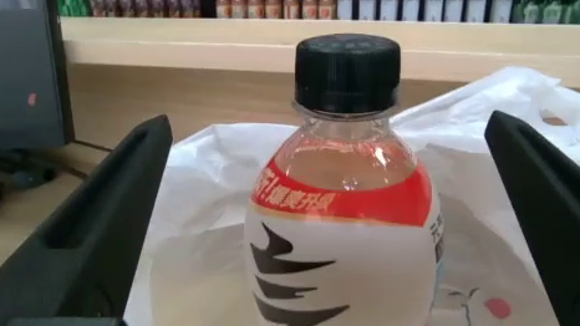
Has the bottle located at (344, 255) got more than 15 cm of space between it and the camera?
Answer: No
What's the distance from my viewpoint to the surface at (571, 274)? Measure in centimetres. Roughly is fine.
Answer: 8
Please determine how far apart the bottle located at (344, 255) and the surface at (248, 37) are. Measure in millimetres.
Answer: 224
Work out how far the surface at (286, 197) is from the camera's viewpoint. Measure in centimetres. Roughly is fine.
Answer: 12
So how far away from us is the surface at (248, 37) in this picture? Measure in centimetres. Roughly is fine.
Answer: 30
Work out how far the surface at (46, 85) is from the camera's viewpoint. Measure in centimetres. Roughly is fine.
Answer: 31
